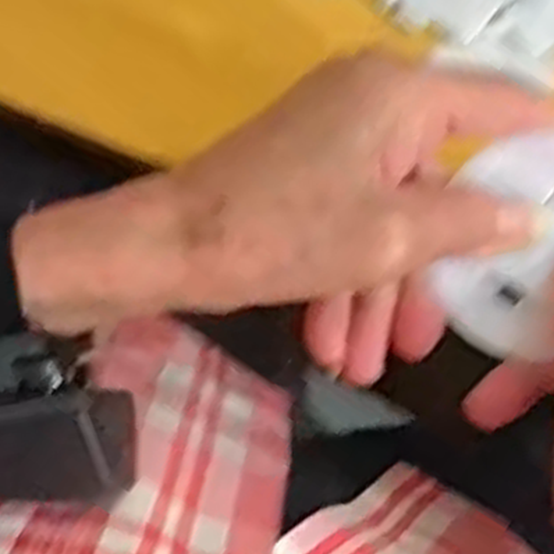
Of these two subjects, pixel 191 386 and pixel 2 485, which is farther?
pixel 191 386

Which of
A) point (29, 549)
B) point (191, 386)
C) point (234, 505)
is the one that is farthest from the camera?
point (191, 386)

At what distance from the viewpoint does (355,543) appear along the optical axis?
29.5 cm

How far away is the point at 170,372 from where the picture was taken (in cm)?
34.8

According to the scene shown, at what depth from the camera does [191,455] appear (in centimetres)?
30.3

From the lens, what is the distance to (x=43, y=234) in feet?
0.919

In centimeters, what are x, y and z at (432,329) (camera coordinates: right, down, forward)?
(4.8, 1.6, 31.9)

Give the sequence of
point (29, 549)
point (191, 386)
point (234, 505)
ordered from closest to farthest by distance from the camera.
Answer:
point (29, 549) < point (234, 505) < point (191, 386)

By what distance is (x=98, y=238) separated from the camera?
0.278m

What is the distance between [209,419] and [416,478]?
0.081m

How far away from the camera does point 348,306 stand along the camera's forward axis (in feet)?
1.022

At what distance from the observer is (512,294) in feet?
1.039

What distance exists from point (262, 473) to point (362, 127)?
4.29 inches

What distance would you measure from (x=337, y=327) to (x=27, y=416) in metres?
0.095

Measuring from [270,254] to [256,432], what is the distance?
0.087 meters

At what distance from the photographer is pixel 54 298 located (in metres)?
0.277

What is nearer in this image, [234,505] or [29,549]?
[29,549]

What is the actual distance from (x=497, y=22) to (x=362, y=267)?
0.542ft

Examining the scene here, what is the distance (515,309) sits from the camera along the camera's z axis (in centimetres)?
31.6

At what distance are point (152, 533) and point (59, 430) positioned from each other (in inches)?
1.43

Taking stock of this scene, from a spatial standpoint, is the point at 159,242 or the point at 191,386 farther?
the point at 191,386

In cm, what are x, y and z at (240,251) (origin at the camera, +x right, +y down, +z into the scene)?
(-0.9, -0.6, 27.1)

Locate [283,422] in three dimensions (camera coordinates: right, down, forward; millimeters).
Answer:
(2, 50, 354)
